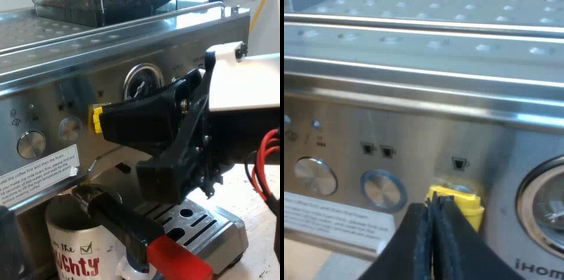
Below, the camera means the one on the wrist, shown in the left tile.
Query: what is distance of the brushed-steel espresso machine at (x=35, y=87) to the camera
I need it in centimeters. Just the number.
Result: 22.4
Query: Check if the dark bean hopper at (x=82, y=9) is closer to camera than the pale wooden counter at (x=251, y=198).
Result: Yes
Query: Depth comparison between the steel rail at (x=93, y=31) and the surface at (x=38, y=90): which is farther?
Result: steel rail at (x=93, y=31)
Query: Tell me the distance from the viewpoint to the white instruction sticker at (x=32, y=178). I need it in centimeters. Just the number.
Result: 24.2
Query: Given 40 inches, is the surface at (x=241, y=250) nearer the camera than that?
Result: Yes
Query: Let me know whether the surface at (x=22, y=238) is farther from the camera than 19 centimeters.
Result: Yes
